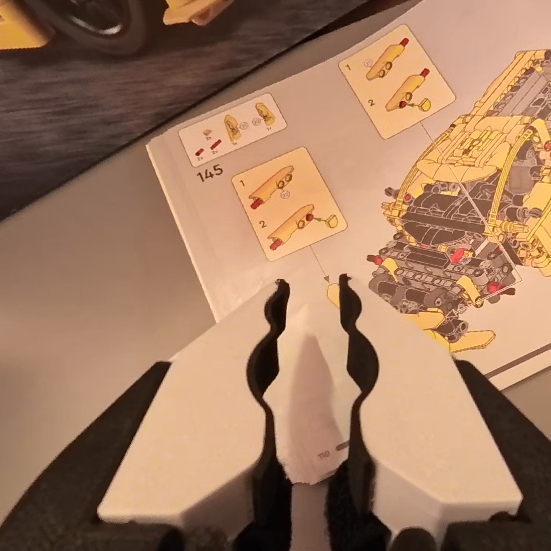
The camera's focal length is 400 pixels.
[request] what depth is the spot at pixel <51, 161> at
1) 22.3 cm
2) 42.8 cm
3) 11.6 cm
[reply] 1) 22.3 cm
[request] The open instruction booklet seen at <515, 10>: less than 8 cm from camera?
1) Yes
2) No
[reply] 2) No
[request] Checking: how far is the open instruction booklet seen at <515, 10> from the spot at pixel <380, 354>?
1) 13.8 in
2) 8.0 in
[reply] 2) 8.0 in
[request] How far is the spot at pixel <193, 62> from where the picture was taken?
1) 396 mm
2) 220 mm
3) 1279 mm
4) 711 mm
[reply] 2) 220 mm
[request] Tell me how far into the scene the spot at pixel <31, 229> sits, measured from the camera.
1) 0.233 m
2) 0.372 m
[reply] 1) 0.233 m
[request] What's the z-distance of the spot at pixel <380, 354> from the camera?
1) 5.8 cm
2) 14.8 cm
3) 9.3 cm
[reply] 3) 9.3 cm
